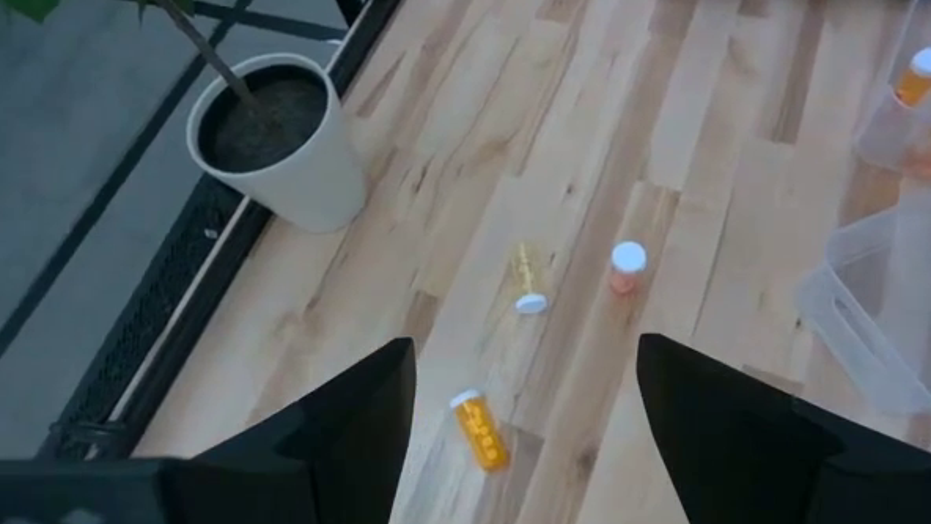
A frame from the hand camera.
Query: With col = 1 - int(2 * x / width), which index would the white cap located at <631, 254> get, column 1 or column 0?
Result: column 0
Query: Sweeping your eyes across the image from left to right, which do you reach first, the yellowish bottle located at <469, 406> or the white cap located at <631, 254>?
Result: the yellowish bottle
